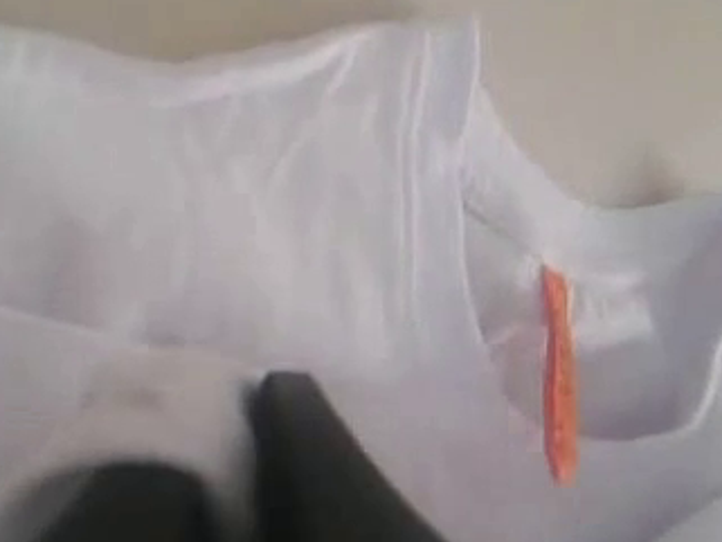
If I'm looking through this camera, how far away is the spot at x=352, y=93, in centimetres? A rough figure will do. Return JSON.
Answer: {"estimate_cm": 22}
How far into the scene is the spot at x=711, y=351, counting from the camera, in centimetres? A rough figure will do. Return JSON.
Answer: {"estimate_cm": 37}
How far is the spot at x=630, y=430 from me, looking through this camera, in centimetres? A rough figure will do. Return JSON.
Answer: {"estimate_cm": 35}
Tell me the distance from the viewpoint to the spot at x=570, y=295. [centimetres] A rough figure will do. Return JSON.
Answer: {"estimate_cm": 31}
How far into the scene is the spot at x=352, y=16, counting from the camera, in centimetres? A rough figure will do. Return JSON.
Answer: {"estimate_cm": 23}
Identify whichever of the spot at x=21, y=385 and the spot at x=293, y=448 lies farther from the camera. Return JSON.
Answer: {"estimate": "spot at x=21, y=385"}
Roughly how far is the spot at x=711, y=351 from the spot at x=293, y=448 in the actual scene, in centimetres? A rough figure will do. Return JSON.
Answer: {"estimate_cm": 29}
